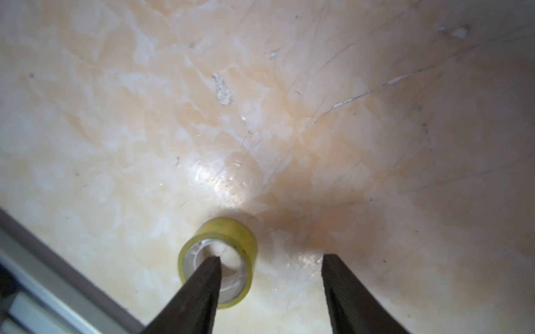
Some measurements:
1. Sideways distance, fingertips to the yellowish tape roll?
My estimate is 25 mm left.
2. how far forward along the approach axis is the yellowish tape roll relative to the finger tips
Roughly 14 mm.
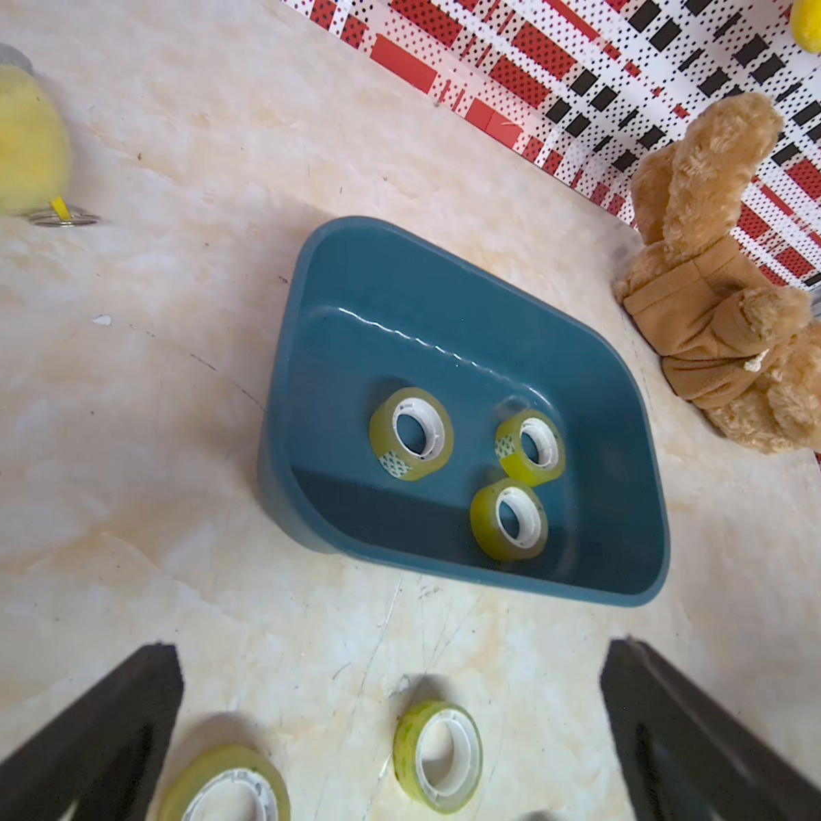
3. Sideways distance, fingertips to the yellowish tape roll at (230, 765)?
My estimate is 61 mm left.
4. how far forward along the approach axis is the yellowish tape roll at (230, 765) relative to the finger tips
Roughly 36 mm.
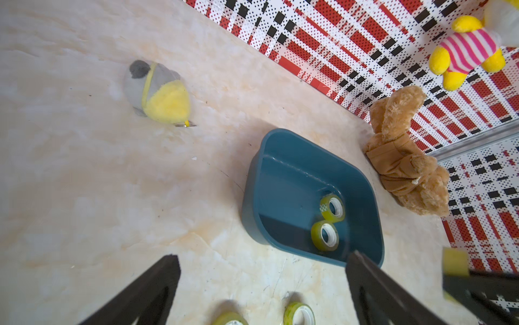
5. Sideways distance, fingertips to the yellowish tape roll at (330, 200)?
My estimate is 132 mm right.
6. how far forward along the approach axis is the yellowish tape roll at (330, 200) relative to the finger tips
Roughly 218 mm.
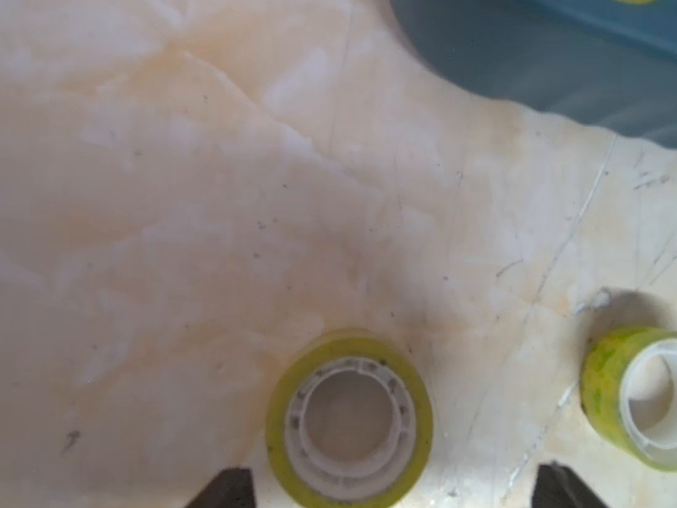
7. Sideways distance, fingertips to the yellowish tape roll at (350, 418)?
My estimate is 13 mm left.
8. how far forward along the approach axis is the yellowish tape roll at (350, 418) relative to the finger tips
Roughly 31 mm.
